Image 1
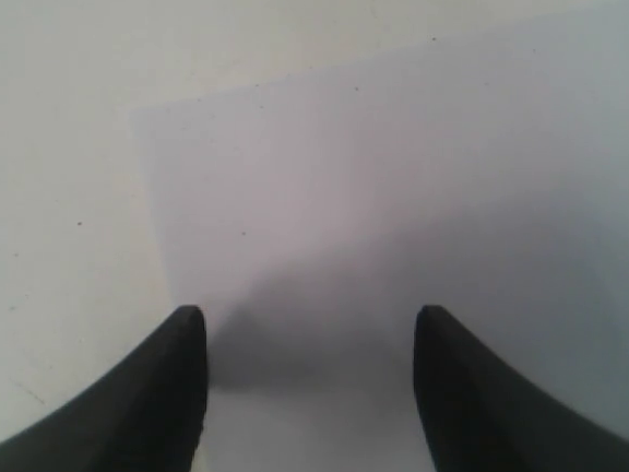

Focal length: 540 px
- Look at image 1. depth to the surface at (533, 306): 14 cm
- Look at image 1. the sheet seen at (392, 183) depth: 14 cm
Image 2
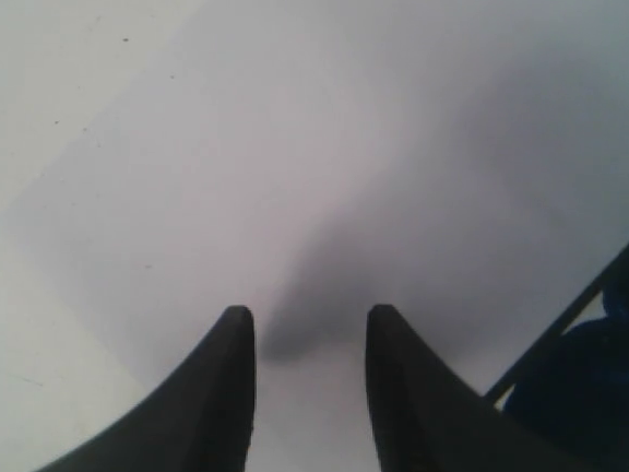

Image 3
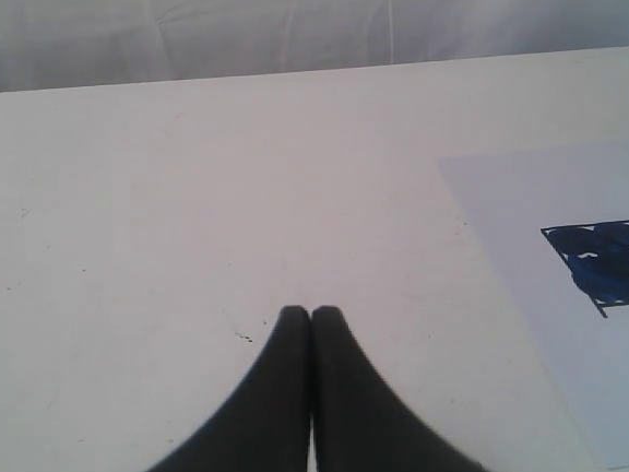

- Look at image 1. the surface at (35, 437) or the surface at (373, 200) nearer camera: The surface at (35, 437)
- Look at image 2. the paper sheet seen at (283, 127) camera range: 13 cm
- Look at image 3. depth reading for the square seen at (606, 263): 37 cm
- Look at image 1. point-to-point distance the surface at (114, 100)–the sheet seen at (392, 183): 8 cm
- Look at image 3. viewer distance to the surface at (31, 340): 34 cm
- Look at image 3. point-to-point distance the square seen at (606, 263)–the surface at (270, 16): 52 cm
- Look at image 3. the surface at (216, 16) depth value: 70 cm
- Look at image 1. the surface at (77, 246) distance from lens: 13 cm
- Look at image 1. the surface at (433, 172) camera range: 14 cm
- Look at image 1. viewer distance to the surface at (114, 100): 14 cm
